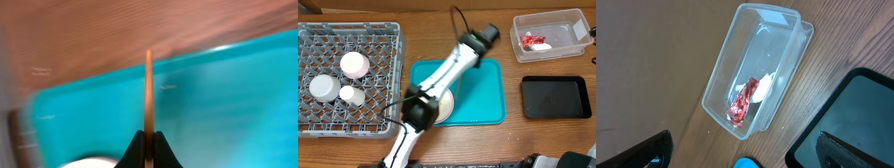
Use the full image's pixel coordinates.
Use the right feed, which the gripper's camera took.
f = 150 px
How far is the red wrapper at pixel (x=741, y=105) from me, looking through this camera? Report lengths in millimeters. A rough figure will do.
411 millimeters
